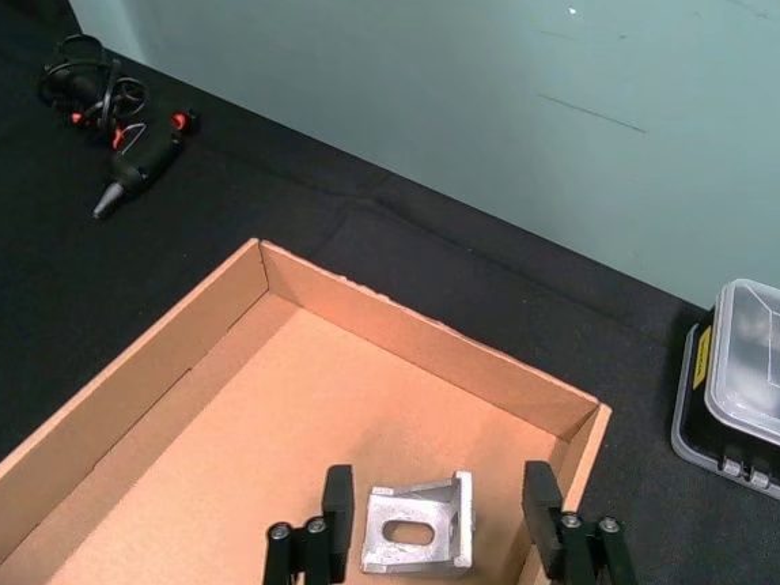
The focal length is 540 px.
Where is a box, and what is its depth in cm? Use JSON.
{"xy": [129, 513], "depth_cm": 23.2}
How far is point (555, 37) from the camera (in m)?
0.532
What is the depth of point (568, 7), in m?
0.507
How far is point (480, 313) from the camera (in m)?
0.321
